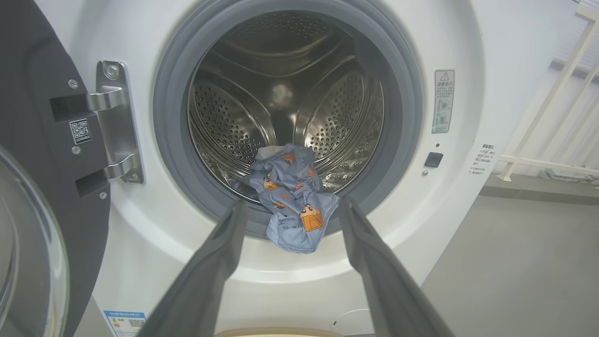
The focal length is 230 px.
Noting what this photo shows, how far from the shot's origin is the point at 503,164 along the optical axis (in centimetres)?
126.3

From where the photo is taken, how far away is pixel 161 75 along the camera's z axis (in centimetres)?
23.2

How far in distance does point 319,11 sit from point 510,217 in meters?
1.393

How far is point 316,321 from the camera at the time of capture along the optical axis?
17.38 inches

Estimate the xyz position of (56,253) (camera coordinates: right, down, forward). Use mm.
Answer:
(-131, 49, 116)

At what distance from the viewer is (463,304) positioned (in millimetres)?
624

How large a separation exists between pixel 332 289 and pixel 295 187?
0.191m

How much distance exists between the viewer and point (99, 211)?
226mm

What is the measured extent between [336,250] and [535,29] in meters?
0.393

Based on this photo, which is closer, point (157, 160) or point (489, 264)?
point (157, 160)

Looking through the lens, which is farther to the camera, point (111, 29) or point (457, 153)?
point (457, 153)

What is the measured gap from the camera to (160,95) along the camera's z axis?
24.2cm

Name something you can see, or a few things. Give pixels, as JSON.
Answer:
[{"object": "steel drum", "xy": [234, 122]}]

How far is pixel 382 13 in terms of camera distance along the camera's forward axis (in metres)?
0.233

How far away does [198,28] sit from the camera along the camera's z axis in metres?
0.218

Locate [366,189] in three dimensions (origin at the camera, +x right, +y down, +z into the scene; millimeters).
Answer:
(107, 41, 357)

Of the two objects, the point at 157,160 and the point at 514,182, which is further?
the point at 514,182

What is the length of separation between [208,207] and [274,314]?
250mm
